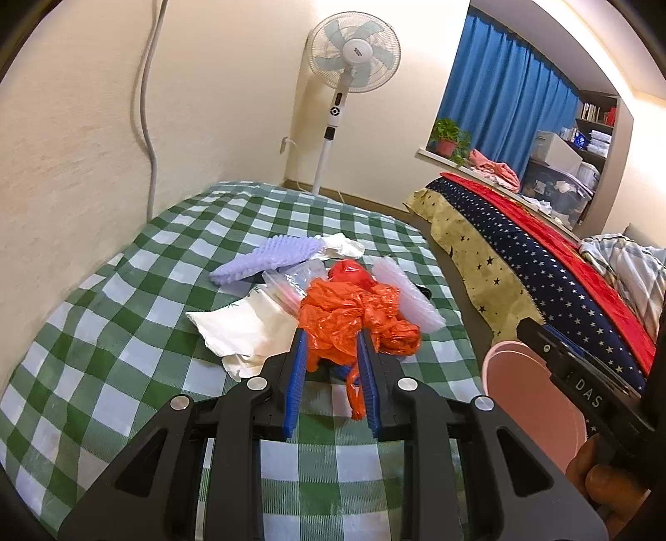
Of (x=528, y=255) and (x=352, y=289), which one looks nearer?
(x=352, y=289)

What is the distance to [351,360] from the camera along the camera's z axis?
6.67 inches

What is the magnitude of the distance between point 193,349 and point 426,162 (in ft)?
5.338

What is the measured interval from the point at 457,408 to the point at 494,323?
0.557 m

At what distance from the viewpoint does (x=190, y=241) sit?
300 mm

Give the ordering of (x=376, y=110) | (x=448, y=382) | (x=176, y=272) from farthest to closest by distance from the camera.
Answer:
(x=376, y=110) → (x=176, y=272) → (x=448, y=382)

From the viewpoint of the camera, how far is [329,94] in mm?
1225

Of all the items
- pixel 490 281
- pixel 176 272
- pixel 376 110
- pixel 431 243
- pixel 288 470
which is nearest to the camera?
pixel 288 470

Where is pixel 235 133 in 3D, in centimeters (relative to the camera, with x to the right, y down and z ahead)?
(-24.8, -35.1, 54.7)

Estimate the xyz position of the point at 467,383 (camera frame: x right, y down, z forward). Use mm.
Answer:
(141, 117, 226)

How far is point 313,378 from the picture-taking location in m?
0.208

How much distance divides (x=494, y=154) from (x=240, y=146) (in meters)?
2.266

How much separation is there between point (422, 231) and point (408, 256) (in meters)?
0.690

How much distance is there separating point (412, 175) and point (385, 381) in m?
1.626

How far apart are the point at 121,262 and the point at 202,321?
0.136m

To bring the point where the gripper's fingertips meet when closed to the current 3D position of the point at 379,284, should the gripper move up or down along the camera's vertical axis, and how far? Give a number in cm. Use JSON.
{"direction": "up", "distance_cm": 2.3}

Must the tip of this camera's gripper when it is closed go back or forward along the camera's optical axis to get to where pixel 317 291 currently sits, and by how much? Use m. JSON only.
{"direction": "forward", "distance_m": 0.072}

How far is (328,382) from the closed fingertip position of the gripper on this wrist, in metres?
0.099

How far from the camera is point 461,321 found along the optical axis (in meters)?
0.317

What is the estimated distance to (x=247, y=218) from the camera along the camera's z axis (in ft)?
1.349

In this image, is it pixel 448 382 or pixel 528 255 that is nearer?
pixel 448 382

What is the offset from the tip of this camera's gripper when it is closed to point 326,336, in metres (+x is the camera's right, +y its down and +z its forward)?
(-0.004, 0.009, 0.041)

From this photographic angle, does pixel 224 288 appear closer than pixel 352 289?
No

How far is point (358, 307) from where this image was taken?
0.652 feet

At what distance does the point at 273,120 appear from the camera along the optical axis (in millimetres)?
839

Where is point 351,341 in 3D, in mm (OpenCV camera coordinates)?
(13, 49, 178)

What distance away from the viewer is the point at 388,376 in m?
0.087
